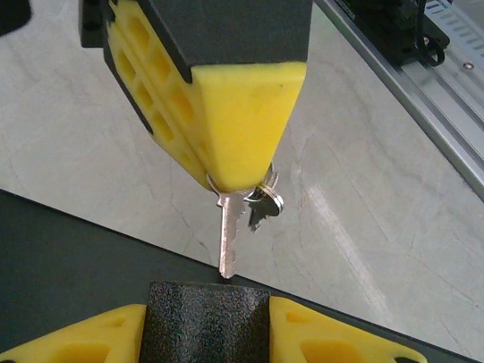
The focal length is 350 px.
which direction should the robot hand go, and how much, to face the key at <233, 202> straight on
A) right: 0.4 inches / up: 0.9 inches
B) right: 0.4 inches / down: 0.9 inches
A) right: 0.4 inches / up: 0.9 inches
